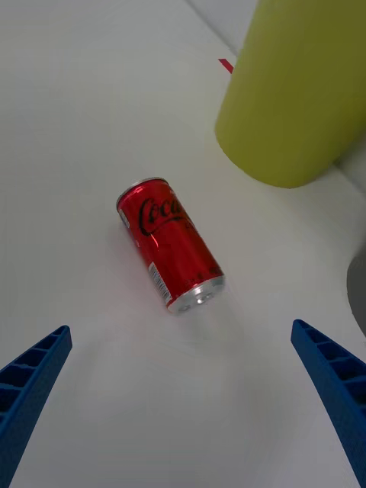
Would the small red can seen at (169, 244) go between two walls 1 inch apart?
Nope

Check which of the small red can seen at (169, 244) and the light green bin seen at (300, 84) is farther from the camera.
The light green bin is the farther one.

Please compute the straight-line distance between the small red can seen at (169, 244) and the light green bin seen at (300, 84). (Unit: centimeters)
Looks like 19.1 centimeters.

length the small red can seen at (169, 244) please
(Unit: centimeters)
I'd put the small red can seen at (169, 244) at 11.1 centimeters.

